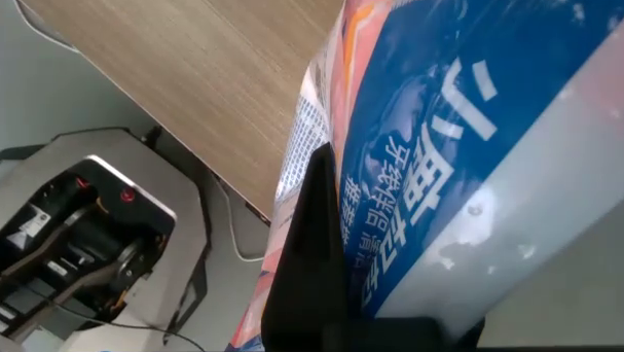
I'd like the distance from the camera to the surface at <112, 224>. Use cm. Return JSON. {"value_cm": 86.7}
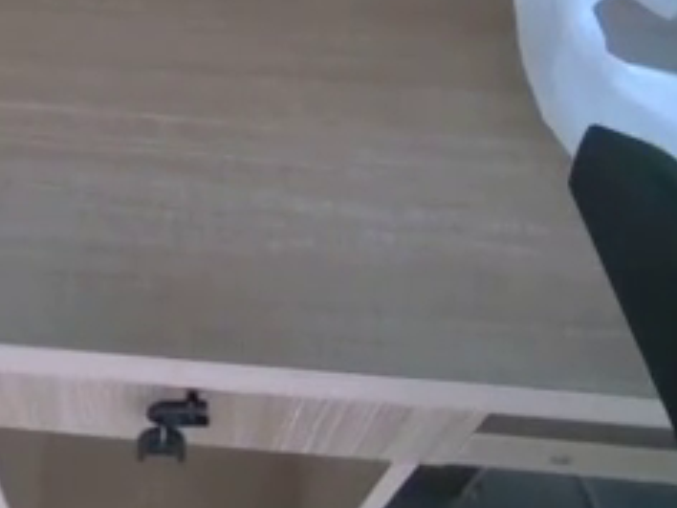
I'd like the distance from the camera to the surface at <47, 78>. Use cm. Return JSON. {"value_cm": 45.6}
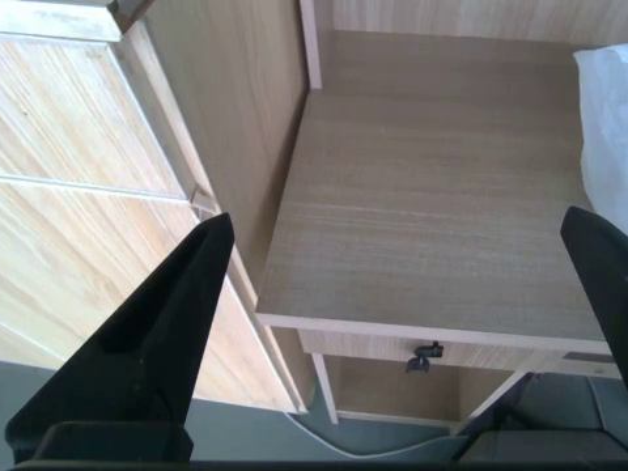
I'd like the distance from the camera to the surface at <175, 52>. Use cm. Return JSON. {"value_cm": 27.6}
